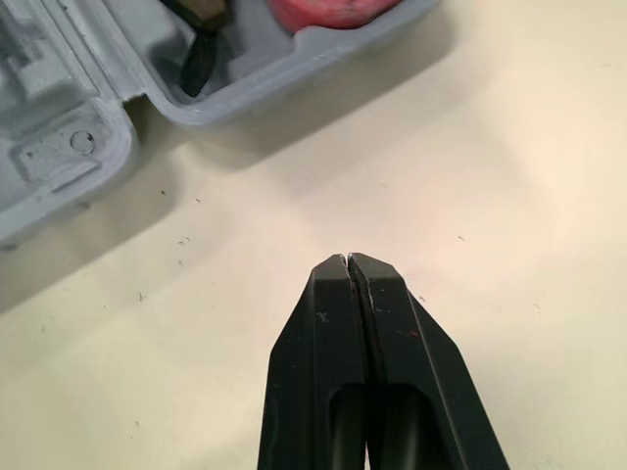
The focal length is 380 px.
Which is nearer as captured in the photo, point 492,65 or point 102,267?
point 102,267

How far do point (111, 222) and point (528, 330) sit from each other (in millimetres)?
162

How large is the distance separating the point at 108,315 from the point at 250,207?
63 millimetres

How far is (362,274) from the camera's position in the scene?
78mm

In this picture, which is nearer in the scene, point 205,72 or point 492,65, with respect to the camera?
point 205,72

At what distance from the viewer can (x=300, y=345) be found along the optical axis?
0.214 feet

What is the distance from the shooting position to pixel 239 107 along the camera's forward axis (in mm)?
127

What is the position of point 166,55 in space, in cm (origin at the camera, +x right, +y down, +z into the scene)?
(-5.0, -6.0, 12.6)

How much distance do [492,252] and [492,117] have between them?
2.23 inches

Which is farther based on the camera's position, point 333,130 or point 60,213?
point 333,130

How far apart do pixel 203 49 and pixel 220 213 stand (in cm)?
5.7

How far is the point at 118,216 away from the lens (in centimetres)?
13.5

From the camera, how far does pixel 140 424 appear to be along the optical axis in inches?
5.16

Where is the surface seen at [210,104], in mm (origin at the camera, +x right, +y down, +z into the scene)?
(-34, -43, 124)

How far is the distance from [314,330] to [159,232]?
94 millimetres

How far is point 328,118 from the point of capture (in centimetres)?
15.0

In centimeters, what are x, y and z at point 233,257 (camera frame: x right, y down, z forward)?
(-3.0, 0.8, 14.1)

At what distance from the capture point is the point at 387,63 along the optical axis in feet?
0.509

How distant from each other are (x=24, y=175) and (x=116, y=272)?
0.137 ft

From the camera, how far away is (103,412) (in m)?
0.130

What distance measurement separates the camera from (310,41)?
0.131 metres
